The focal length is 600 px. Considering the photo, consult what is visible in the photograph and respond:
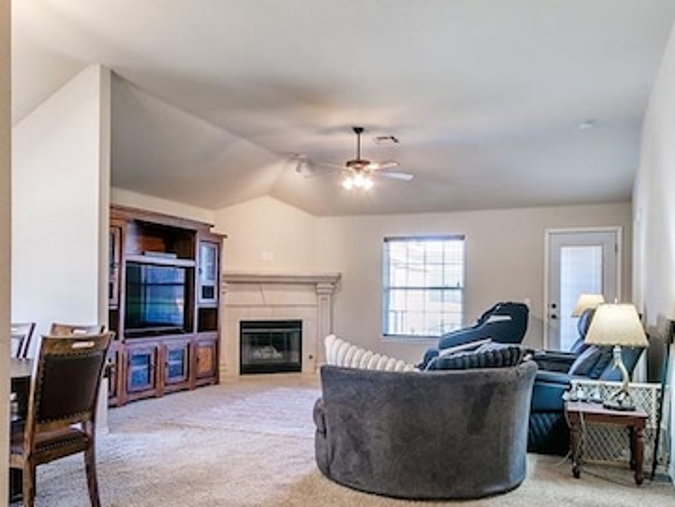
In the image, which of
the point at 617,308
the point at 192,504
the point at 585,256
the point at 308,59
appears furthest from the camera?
the point at 585,256

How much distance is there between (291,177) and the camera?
26.7 ft

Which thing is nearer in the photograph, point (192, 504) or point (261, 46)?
point (192, 504)

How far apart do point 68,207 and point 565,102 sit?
13.9 feet

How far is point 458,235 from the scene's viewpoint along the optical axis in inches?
345

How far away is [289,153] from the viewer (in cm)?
724

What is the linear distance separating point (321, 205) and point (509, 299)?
119 inches

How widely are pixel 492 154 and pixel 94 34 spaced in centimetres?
433

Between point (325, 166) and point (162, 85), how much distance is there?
8.31ft

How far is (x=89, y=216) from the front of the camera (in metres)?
4.77

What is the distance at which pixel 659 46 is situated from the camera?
4.15 metres

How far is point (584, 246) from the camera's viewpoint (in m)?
8.08

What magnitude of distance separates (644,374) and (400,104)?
2964mm

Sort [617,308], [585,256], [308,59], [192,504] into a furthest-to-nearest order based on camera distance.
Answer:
[585,256]
[308,59]
[617,308]
[192,504]

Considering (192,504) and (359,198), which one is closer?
(192,504)

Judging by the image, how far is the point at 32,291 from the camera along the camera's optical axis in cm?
497

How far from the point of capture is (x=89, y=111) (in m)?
4.82

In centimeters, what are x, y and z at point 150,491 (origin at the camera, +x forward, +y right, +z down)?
(331, -107, 136)

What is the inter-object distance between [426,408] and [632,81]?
3.22m

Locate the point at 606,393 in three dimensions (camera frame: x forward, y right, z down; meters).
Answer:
(3.78, 1.72, 0.90)

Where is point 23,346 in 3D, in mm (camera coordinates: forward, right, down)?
(4241, -2266, 676)

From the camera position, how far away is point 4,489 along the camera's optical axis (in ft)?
4.45

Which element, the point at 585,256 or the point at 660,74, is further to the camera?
the point at 585,256
